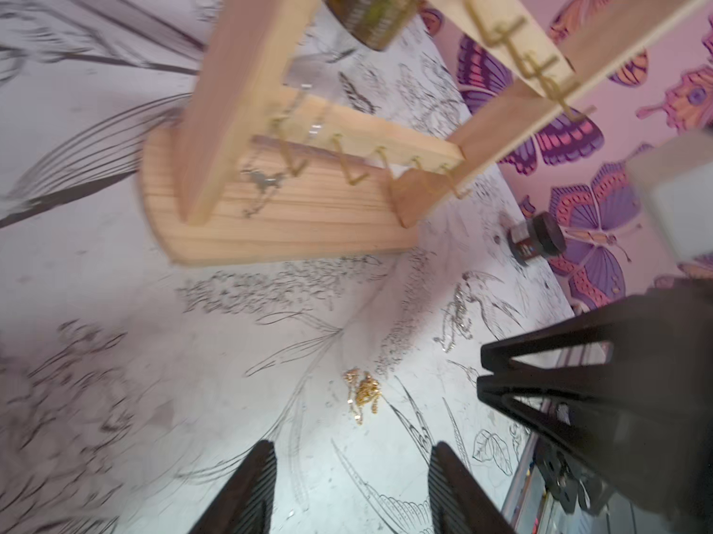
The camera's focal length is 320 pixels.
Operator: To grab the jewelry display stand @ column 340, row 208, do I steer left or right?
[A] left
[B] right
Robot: A
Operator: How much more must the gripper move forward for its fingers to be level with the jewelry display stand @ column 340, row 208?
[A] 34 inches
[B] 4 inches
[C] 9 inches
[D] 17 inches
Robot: C
